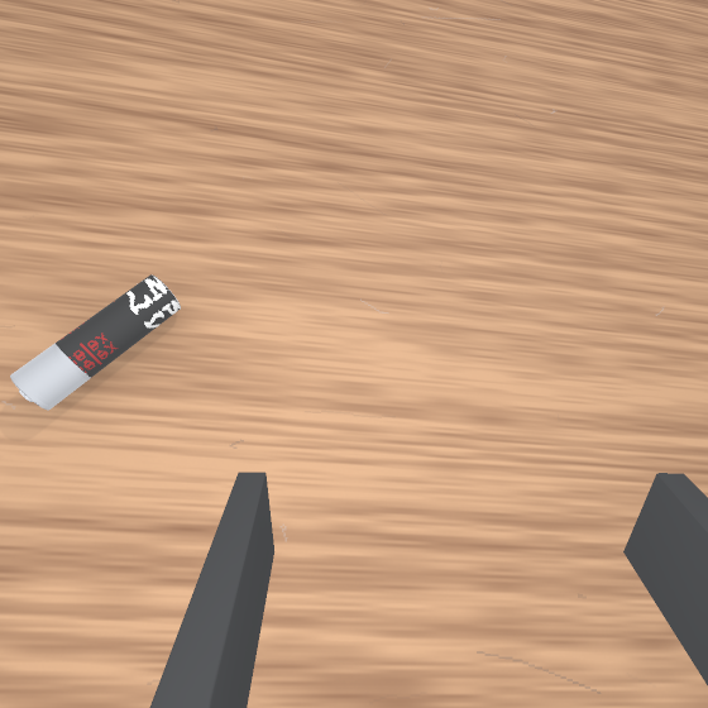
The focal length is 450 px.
how far to the battery from gripper tips in each direction
(Unit: cm) 9.8 cm to the left, 1.0 cm up, 5.7 cm forward
What's the left-right separation from the fingertips to the spot at (529, 22) in cm? 7.7 cm to the right
how much do i slide the jaws over and up or down so they're lined up on the spot at (587, 115)
(Unit: cm) 9.8 cm to the right, 7.2 cm up
